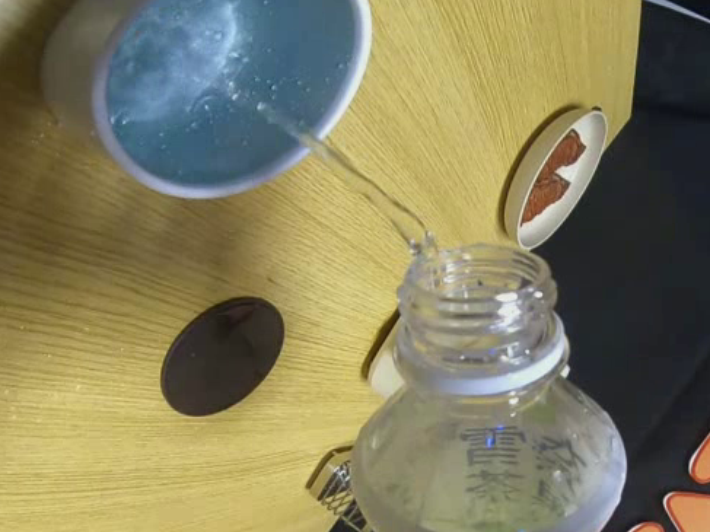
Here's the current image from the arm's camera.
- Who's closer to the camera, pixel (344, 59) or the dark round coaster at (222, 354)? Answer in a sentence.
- Pixel (344, 59) and the dark round coaster at (222, 354) differ in depth, and the closer of them is pixel (344, 59).
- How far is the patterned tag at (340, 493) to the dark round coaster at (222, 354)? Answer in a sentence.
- The straight-line distance between the patterned tag at (340, 493) and the dark round coaster at (222, 354) is 12.4 inches.
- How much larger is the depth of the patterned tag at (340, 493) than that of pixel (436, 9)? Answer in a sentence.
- Subtracting the depth of pixel (436, 9) from that of the patterned tag at (340, 493) gives 10.0 inches.
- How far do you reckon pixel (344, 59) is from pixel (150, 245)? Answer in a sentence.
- Pixel (344, 59) and pixel (150, 245) are 6.2 inches apart.
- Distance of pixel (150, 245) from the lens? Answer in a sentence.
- Judging by eye, pixel (150, 245) is 9.4 inches from the camera.
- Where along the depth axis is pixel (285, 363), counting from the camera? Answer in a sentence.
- Pixel (285, 363) has a depth from the camera of 15.8 inches.
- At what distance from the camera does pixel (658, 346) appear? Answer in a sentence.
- Measured from the camera, pixel (658, 346) is 22.8 inches away.
